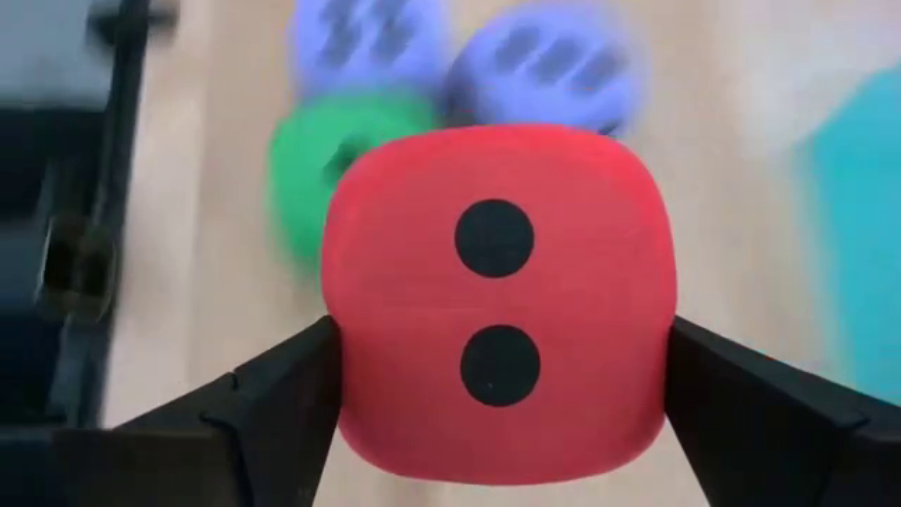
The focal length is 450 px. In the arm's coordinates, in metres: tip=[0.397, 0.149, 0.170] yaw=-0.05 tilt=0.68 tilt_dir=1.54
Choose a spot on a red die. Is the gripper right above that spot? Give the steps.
Red die: at (500, 302)
Where the gripper would land: (495, 331)
Error right in the picture ≈ -0.001 m
Error up in the picture ≈ 0.003 m
Picture right, in the arm's axes = (cos(yaw), sin(yaw)) = (cos(-0.05), sin(-0.05)) = (0.999, -0.050)
Picture up, in the arm's axes = (-sin(yaw), cos(yaw)) = (0.050, 0.999)
Move = error right × picture right + error up × picture up = -0.001 × (0.999, -0.050) + 0.003 × (0.050, 0.999) = (-0.001, 0.003) m
Goal = tip + move = (0.397, 0.149) + (-0.001, 0.003) = (0.396, 0.152) m
Length of the move = √((-0.001)² + 0.003²) = 0.003 m
Lined up (within 0.02 m)? 0.003 < 0.02, so yes
